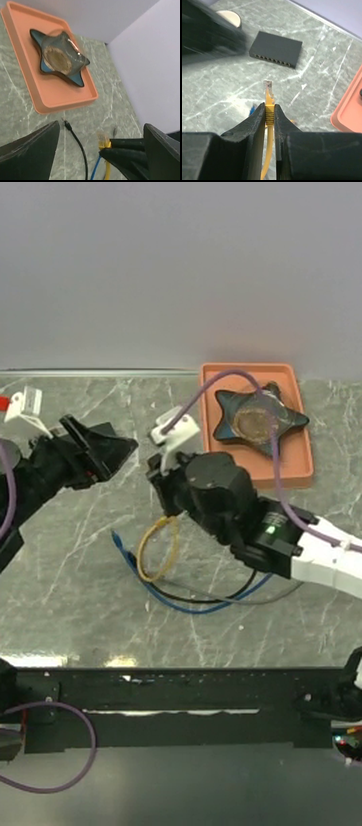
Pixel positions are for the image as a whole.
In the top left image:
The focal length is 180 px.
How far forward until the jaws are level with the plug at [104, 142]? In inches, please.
About 0.7 in.
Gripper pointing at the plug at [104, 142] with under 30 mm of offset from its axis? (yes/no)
No.
